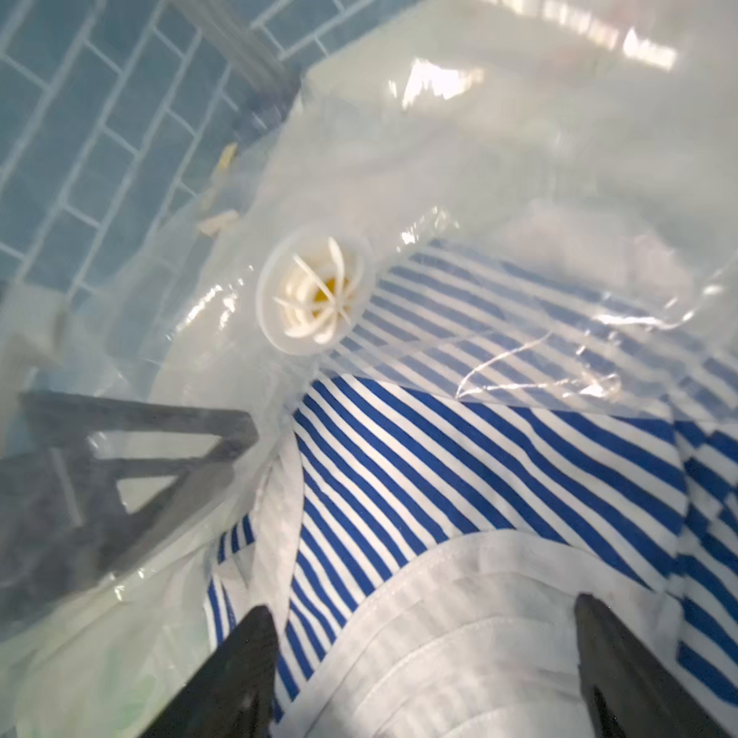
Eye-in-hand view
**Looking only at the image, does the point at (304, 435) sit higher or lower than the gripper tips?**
In the image, the point at (304, 435) appears higher than the gripper tips.

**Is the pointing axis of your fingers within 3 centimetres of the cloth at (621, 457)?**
nope

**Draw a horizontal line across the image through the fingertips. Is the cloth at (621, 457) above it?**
Yep.

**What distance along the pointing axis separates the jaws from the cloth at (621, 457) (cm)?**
It's 6.1 centimetres.

